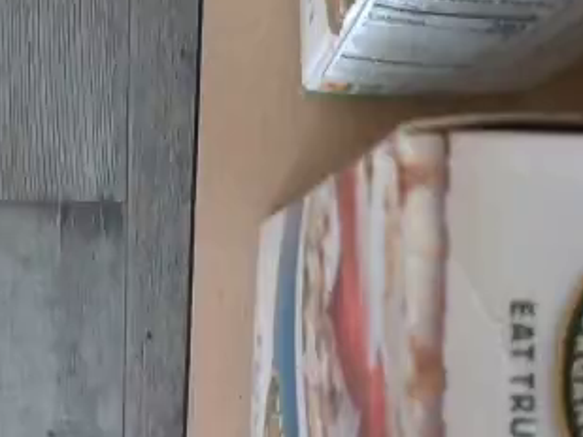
The surface at column 404, row 230 and the surface at column 204, row 196 are twenty-one centimetres apart.
The surface at column 253, row 219 and the surface at column 25, row 366 are twelve centimetres apart.
The surface at column 195, row 390 and the surface at column 221, row 223 are five centimetres apart.
The nearer to the camera, of the surface at column 200, row 183 and the surface at column 404, row 230, is the surface at column 404, row 230.
Depth-wise, the surface at column 25, row 366 exceeds the surface at column 253, row 219 by seven centimetres.
The distance from the camera to the surface at column 195, row 390 is thirty-two centimetres.
From the lens, the surface at column 204, row 196 is about thirty-two centimetres away.
